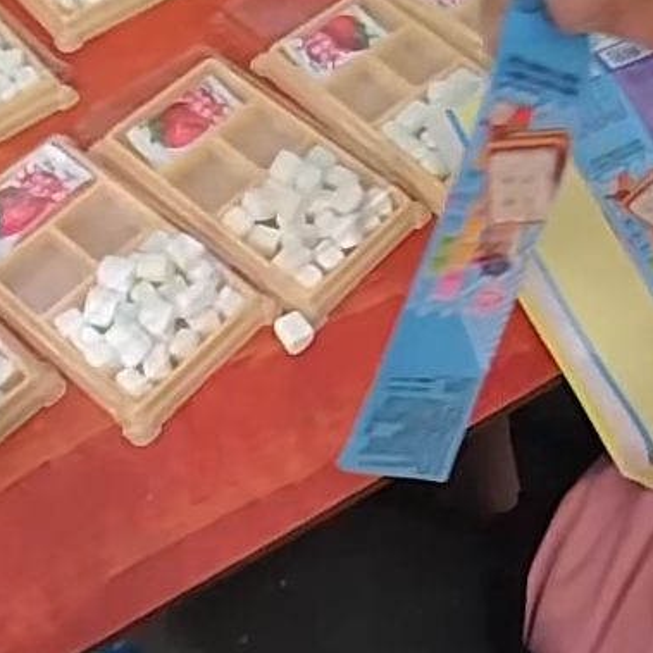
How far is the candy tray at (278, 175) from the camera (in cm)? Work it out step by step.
Opposite edges: (152, 94), (368, 276)
Physical size ≈ 12.6 cm
Size in pixels = √((368 − 152)² + (276 − 94)²) = 282 px
Focal length ≈ 970 px
Distance from the camera = focal length × physical size ÷ size in pixels = 970 × 12.6 ÷ 282 = 43.3 cm
